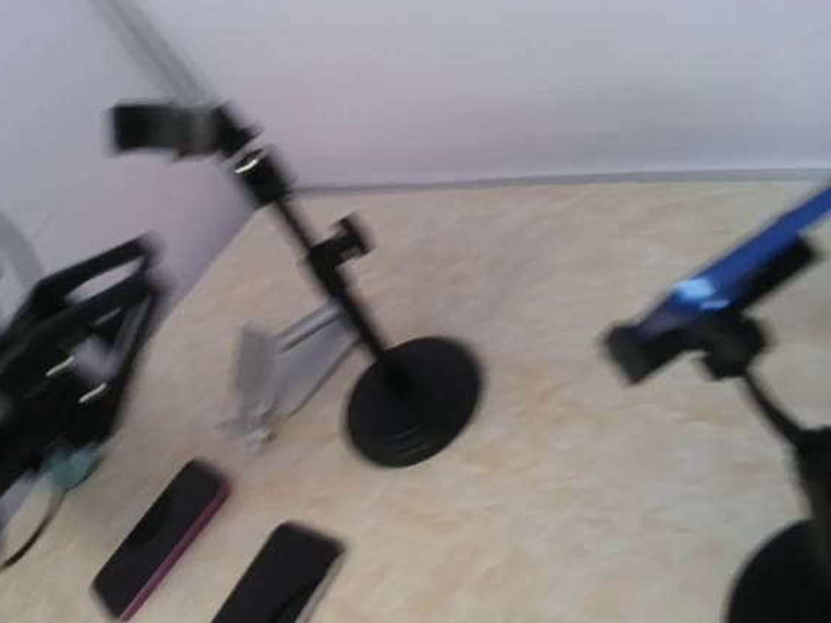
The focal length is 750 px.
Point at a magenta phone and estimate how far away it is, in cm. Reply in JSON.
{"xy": [181, 510], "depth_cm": 60.7}
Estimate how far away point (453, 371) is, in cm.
53.7
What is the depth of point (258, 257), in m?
0.866
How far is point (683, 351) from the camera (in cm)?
24.7
